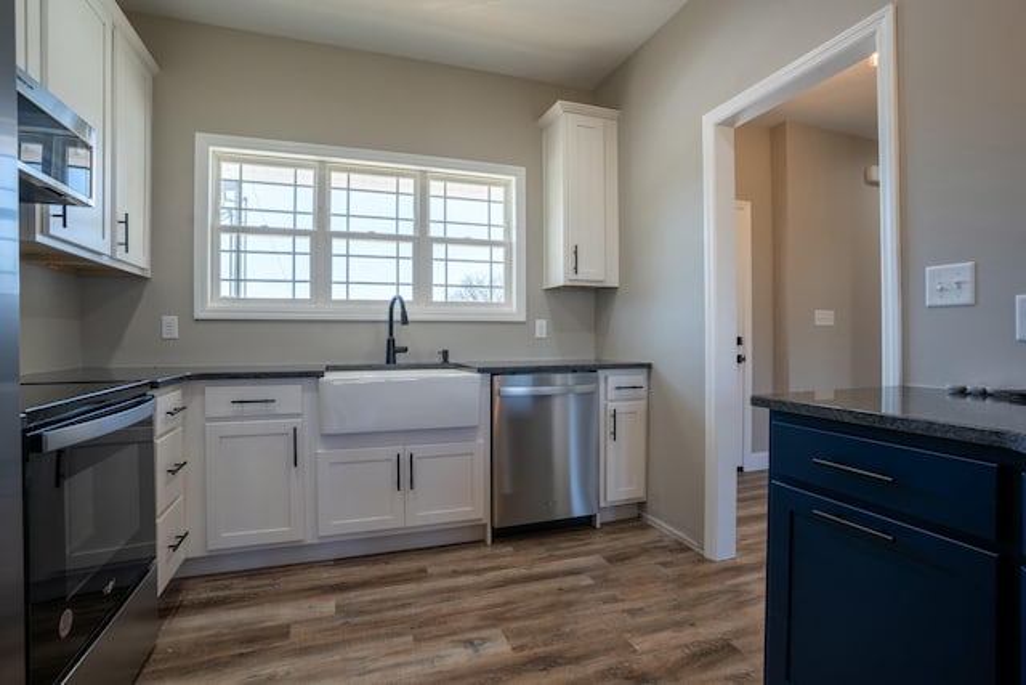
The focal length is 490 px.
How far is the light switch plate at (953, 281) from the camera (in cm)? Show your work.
Endpoints: (925, 284), (975, 284)
True span ≈ 14.6 cm
Apparent span = 975 - 925 = 50 px
Depth = focal length × true span / apparent span = 490 × 14.6 / 50 = 143.1 cm
